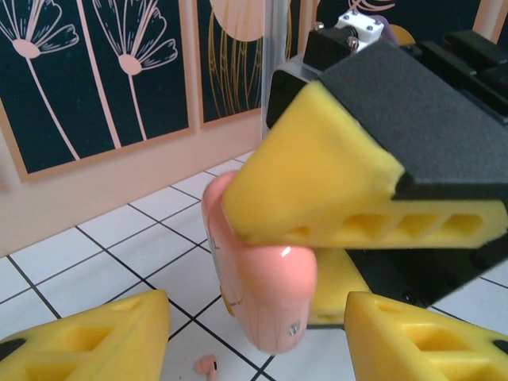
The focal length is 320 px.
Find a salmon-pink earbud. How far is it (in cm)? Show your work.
Pixel: (208, 367)
Edges: (194, 367), (217, 367)
Span in the image = 217 − 194 = 23 px
Physical span ≈ 2.3 cm
Distance = focal length × physical span ÷ span in the image = 320 × 2.3 ÷ 23 = 32.0 cm
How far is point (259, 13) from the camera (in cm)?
73.5
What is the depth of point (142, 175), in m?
0.611
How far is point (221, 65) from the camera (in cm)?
68.5
